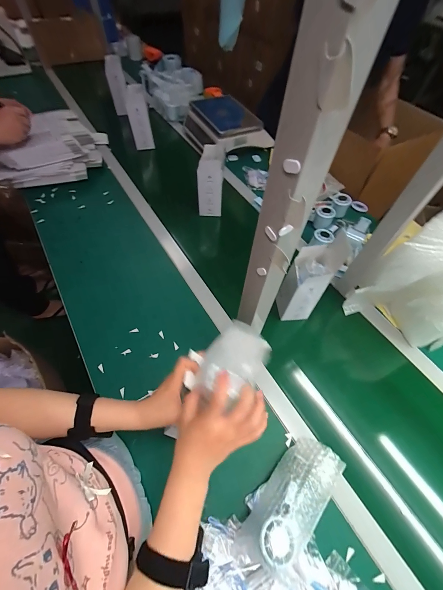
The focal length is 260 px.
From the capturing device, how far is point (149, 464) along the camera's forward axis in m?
0.507

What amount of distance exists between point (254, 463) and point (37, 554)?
15.86 inches

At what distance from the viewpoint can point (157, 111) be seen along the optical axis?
1.223 meters

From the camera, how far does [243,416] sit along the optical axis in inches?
12.59

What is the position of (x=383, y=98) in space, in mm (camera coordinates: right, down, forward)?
(593, -720, 952)

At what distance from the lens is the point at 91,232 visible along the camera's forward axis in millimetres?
825

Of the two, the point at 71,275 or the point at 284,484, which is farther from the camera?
the point at 71,275

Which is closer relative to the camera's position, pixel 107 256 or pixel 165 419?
pixel 165 419

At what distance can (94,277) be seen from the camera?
2.939 ft

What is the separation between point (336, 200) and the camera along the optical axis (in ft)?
2.764

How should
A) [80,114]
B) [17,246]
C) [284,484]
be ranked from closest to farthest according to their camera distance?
[284,484], [80,114], [17,246]

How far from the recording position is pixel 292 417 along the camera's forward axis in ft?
1.745

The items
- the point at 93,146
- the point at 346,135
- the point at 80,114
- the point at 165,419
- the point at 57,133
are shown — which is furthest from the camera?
the point at 80,114

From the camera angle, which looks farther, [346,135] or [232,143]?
[232,143]

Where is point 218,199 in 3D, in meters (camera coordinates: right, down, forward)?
(-0.010, -0.297, 0.810)

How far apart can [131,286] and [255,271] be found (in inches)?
27.29

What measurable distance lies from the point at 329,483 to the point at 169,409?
29.2 cm

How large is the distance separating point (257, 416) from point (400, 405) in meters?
0.685

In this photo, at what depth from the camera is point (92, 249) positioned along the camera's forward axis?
2.759 feet

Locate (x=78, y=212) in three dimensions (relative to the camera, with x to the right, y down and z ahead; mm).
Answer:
(-460, -265, 837)

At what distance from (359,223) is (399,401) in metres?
0.548

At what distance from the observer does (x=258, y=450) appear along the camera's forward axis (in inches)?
20.32

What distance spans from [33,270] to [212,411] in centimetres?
161.0
